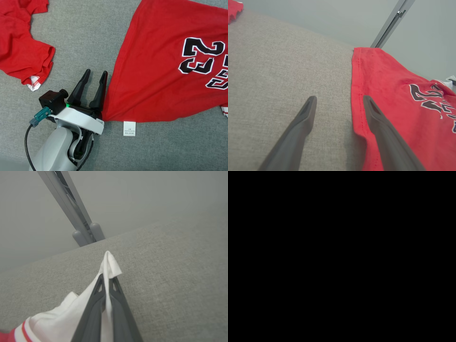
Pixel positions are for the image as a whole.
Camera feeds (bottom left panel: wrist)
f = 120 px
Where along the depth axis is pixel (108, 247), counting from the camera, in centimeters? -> ~17.2 cm.
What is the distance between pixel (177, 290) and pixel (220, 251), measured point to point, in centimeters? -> ~6.1 cm.
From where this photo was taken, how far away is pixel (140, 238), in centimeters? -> ~16.4 cm.
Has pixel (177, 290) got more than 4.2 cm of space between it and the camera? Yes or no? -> Yes.
